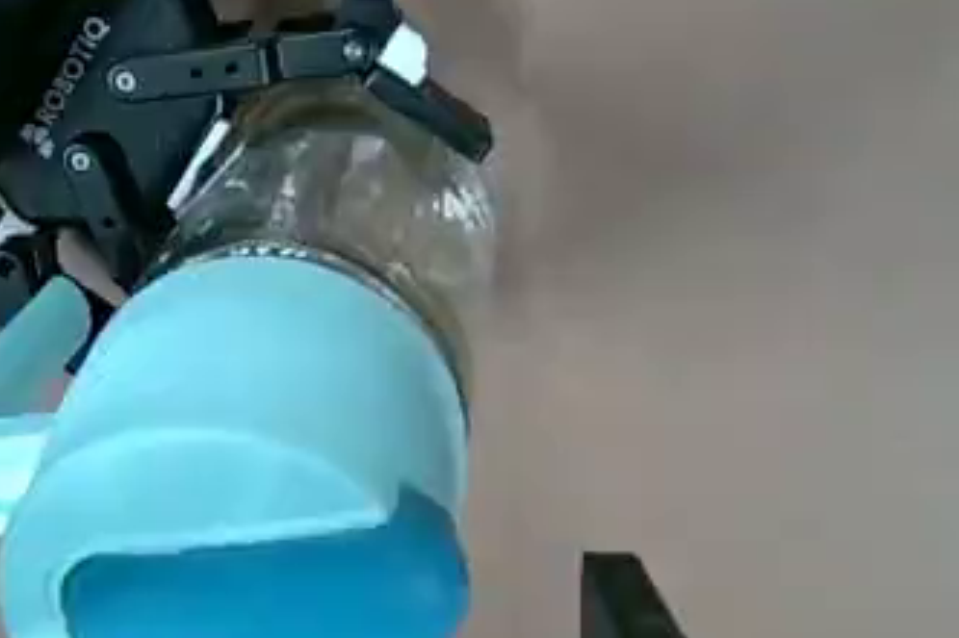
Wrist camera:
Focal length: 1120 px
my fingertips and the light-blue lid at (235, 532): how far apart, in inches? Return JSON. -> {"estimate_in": 0.7}
